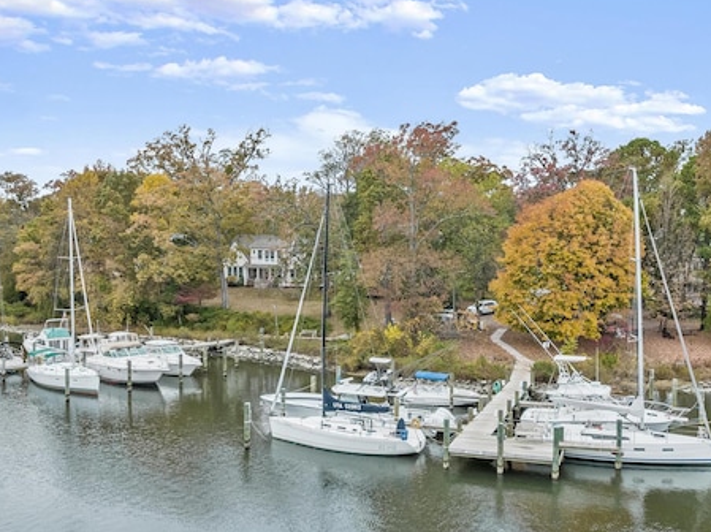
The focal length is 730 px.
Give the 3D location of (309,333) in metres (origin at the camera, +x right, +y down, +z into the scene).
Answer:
(-3.48, 5.16, 56.92)

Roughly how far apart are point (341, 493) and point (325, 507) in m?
1.31

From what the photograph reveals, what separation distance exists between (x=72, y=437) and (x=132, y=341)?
65.1 ft

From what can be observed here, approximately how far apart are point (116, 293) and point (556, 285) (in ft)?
120

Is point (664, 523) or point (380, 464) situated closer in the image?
point (664, 523)

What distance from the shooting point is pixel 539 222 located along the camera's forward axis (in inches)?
1787

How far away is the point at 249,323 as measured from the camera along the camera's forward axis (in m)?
59.9

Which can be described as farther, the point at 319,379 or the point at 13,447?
the point at 319,379

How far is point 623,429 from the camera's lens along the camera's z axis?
29085 mm

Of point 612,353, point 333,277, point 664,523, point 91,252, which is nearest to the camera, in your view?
point 664,523

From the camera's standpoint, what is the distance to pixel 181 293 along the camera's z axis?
64535 mm

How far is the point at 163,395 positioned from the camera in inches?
1707

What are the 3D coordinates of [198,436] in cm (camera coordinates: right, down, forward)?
(-715, 781, 3456)

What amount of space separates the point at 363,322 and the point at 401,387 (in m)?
12.0

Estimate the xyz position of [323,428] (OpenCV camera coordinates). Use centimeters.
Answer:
(-131, 682, 3121)

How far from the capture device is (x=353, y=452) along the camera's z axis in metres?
30.5

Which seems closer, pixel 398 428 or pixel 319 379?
pixel 398 428

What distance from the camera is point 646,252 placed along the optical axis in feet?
164

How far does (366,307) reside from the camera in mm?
54296

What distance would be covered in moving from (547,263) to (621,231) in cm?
548

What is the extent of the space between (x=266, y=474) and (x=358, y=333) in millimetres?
20955

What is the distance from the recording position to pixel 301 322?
5986cm

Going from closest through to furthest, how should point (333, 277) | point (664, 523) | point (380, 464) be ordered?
point (664, 523) < point (380, 464) < point (333, 277)
